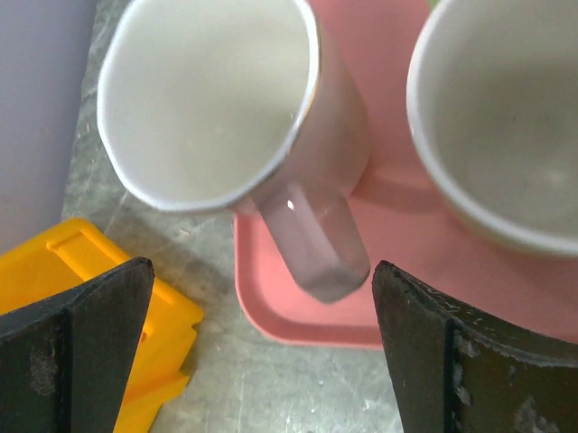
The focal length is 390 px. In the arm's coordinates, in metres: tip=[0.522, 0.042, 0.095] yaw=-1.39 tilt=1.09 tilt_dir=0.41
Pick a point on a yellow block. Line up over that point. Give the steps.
Yellow block: pixel (30, 270)
Going straight down, the gripper lands at: (319, 269)
Error right in the picture ≈ -0.170 m
Error up in the picture ≈ 0.000 m
Picture right, in the arm's axes = (cos(yaw), sin(yaw)) = (cos(-1.39), sin(-1.39)) = (0.180, -0.984)
Picture up, in the arm's axes = (-sin(yaw), cos(yaw)) = (0.984, 0.180)
Move = error right * picture right + error up * picture up = -0.170 * (0.180, -0.984) + 0.000 * (0.984, 0.180) = (-0.031, 0.167) m
Goal = tip + move = (0.522, 0.042) + (-0.031, 0.167) = (0.491, 0.209) m
Distance to move = sqrt((-0.031)^2 + 0.167^2) = 0.170 m
Lined up to begin with (within 0.02 m)? 0.170 >= 0.02, so no
